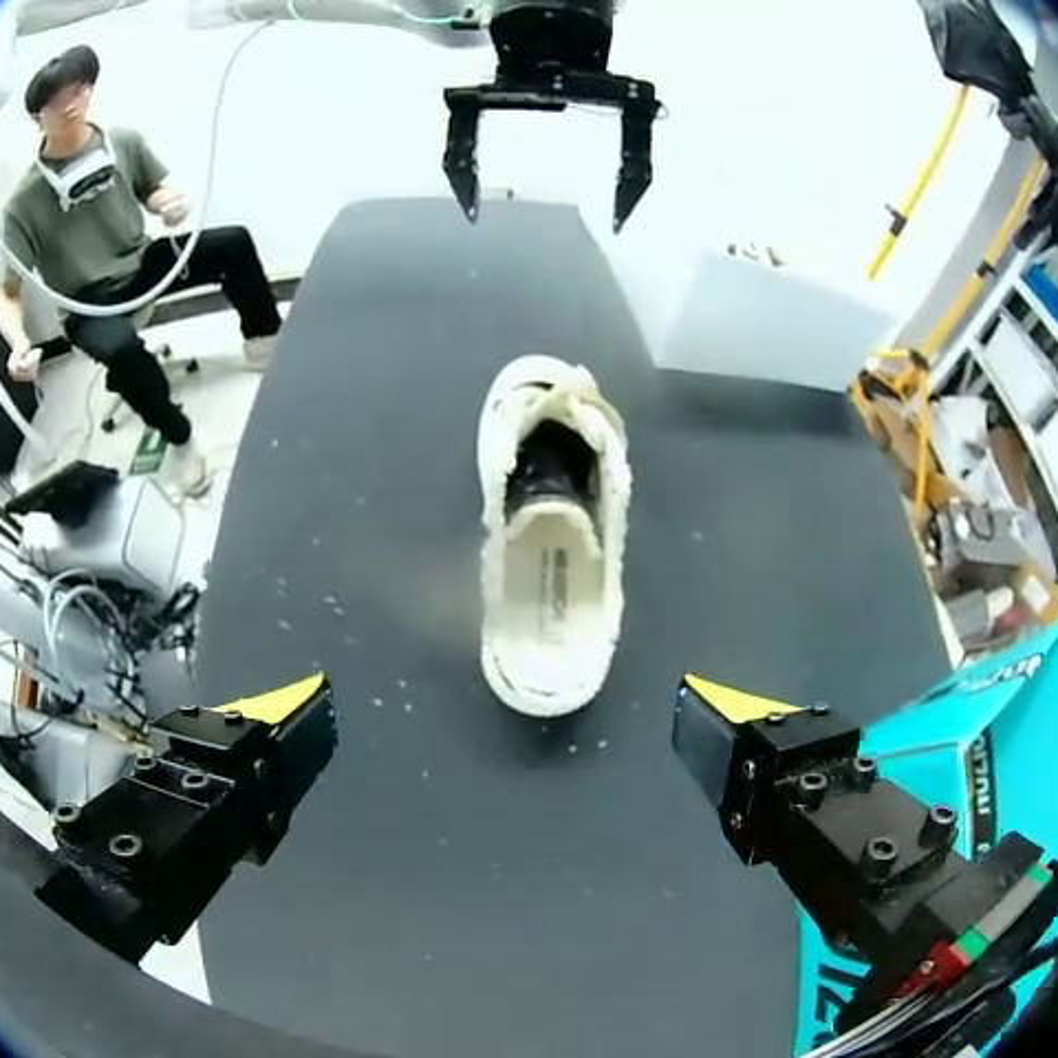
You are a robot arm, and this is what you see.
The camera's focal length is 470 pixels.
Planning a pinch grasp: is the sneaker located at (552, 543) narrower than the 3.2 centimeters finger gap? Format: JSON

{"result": false}

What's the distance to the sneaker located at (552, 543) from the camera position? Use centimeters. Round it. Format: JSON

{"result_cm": 29}

